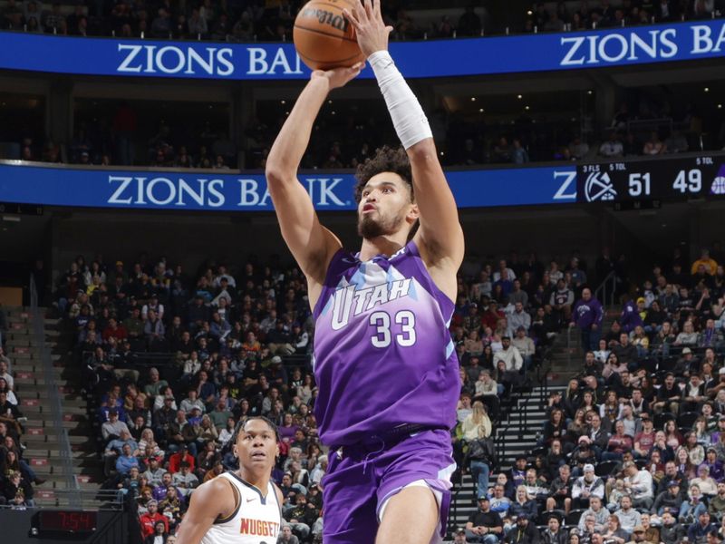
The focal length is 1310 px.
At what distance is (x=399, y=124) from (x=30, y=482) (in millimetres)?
18151

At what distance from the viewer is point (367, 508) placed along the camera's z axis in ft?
18.6

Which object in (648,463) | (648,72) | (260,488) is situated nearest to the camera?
(260,488)

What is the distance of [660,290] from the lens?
26953 mm

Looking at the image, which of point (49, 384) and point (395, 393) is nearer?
point (395, 393)

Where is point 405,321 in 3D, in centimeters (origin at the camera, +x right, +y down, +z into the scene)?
(19, 22, 581)

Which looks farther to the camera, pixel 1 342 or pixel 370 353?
pixel 1 342

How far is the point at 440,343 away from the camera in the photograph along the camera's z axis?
19.2ft

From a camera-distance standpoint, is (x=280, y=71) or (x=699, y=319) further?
(x=280, y=71)

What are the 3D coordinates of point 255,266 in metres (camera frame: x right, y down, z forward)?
(-2.64, -0.14, 32.28)

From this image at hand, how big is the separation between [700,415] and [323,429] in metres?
16.1

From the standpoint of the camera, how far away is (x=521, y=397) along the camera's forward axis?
84.5ft

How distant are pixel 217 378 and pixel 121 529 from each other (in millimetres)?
5366

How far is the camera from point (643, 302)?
27.1 meters

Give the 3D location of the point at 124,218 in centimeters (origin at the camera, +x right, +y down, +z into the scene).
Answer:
(-640, -143, 3538)

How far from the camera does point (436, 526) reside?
555 cm

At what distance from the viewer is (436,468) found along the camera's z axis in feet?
18.5

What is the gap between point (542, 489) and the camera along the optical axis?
2073 cm

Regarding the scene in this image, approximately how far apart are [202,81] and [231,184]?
3269 millimetres

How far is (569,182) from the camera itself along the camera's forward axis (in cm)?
3112

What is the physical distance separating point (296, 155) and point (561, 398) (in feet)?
58.6

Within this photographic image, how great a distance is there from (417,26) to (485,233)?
19.3 feet

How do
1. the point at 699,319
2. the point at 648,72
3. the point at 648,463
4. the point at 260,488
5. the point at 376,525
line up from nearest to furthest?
the point at 376,525 < the point at 260,488 < the point at 648,463 < the point at 699,319 < the point at 648,72
